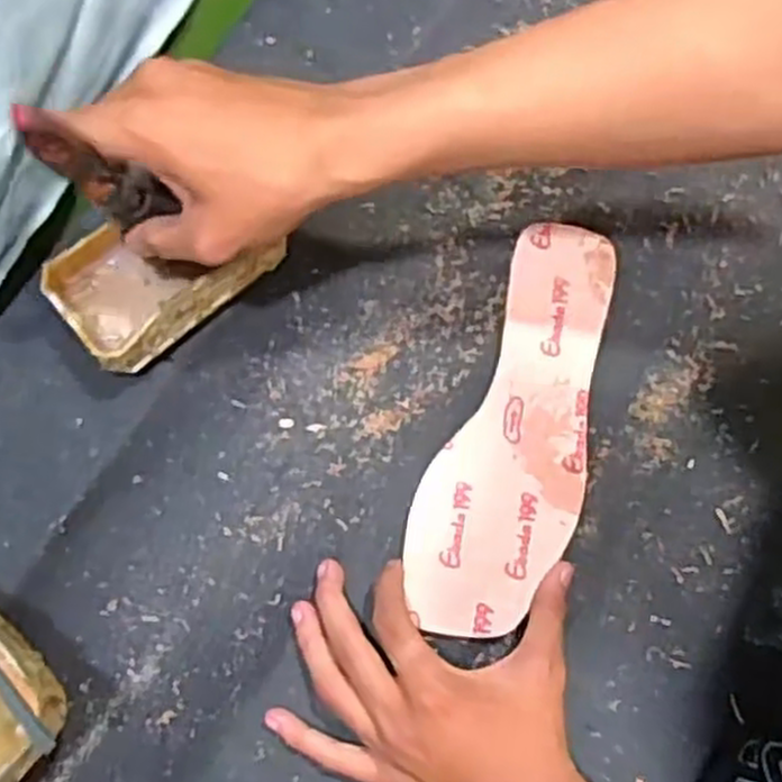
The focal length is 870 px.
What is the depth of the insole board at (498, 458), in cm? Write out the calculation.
Edges: (605, 236), (440, 639)
True size ≈ 24.5 cm
Size in pixels = √((605 - 440)² + (639 - 236)²) = 435 px
Depth = focal length · true size / size in pixels = 870 · 24.5 / 435 = 49.0 cm
